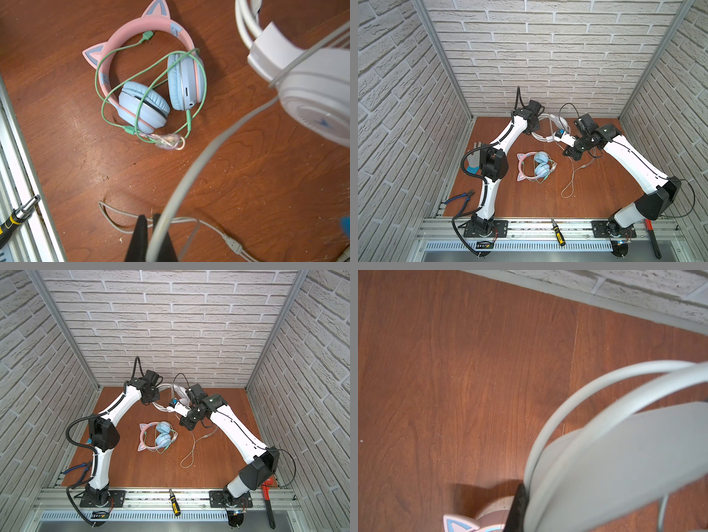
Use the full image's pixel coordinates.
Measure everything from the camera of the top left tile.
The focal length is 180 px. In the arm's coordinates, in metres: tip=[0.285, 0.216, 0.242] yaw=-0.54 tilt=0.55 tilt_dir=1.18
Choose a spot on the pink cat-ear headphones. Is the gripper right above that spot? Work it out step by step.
Pink cat-ear headphones: pixel (179, 85)
Going straight down, the gripper lands at: (147, 225)
Error right in the image ≈ 0.030 m
Error up in the image ≈ 0.110 m
Image right, in the arm's axes = (cos(yaw), sin(yaw)) = (cos(-0.54), sin(-0.54)) = (0.858, -0.514)
Image up, in the arm's axes = (-sin(yaw), cos(yaw)) = (0.514, 0.858)
Move = error right × image right + error up × image up = 0.030 × (0.858, -0.514) + 0.110 × (0.514, 0.858) = (0.082, 0.079) m
Target = tip + move = (0.285, 0.216) + (0.082, 0.079) = (0.367, 0.295) m
Length of the move = √(0.082² + 0.079²) = 0.114 m
Lined up (within 0.02 m)? 0.114 ≥ 0.02, so no
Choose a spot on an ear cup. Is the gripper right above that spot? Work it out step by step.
Ear cup: pixel (337, 104)
Going straight down, the gripper lands at: (147, 225)
Error right in the image ≈ 0.128 m
Error up in the image ≈ 0.063 m
Image right, in the arm's axes = (cos(yaw), sin(yaw)) = (cos(-0.54), sin(-0.54)) = (0.858, -0.514)
Image up, in the arm's axes = (-sin(yaw), cos(yaw)) = (0.514, 0.858)
Move = error right × image right + error up × image up = 0.128 × (0.858, -0.514) + 0.063 × (0.514, 0.858) = (0.142, -0.012) m
Target = tip + move = (0.285, 0.216) + (0.142, -0.012) = (0.427, 0.204) m
Length of the move = √(0.142² + (-0.012)²) = 0.143 m
Lined up (within 0.02 m)? 0.143 ≥ 0.02, so no
